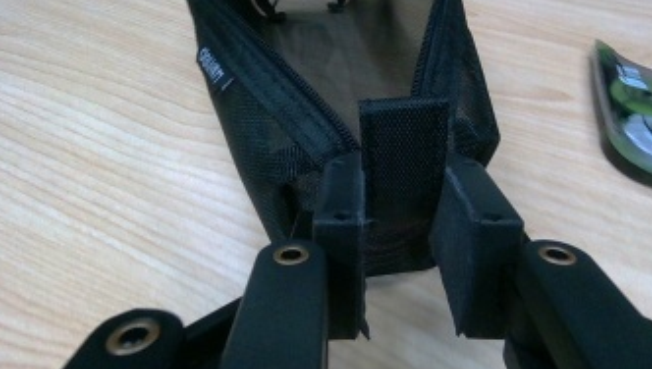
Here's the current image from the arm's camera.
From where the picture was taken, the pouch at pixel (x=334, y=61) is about 24.3cm away.
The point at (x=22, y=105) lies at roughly 22.9cm from the camera.
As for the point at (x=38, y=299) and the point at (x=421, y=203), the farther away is the point at (x=38, y=299).
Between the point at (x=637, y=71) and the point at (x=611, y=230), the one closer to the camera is the point at (x=611, y=230).
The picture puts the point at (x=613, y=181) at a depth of 17.6cm.
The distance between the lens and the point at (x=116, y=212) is 18.0cm.
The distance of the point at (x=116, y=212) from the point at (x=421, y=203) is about 13.7cm.
